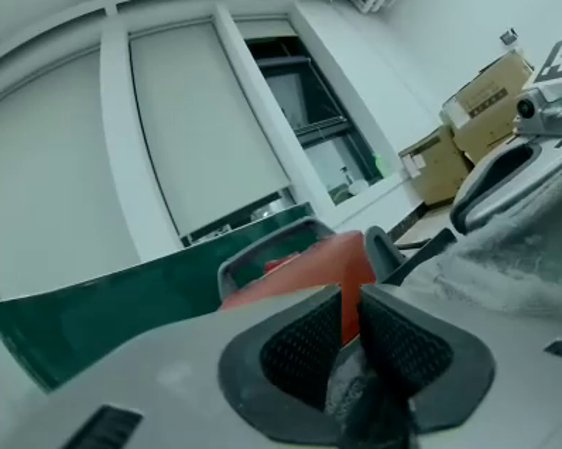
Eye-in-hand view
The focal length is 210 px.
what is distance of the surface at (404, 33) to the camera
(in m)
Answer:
1.73
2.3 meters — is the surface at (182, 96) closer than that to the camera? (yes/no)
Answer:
Yes.
